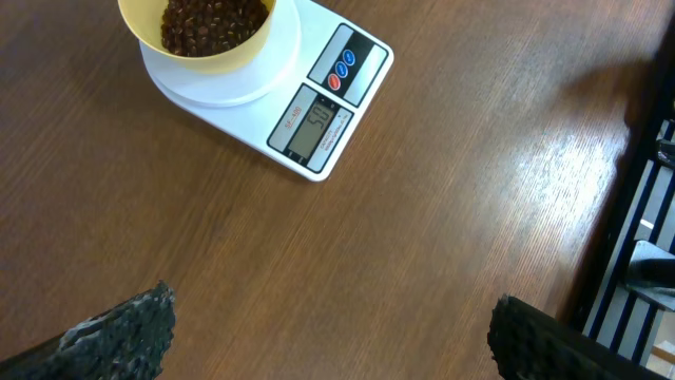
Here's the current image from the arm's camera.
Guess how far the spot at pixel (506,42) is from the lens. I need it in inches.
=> 14.2 in.
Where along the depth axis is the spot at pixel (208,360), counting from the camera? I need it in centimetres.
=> 29.0 cm.
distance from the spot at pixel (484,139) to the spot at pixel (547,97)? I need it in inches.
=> 3.4 in.
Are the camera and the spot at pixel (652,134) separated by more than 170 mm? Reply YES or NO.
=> YES.
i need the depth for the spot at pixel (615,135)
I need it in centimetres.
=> 34.7 cm.
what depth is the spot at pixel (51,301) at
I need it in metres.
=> 0.291 m.
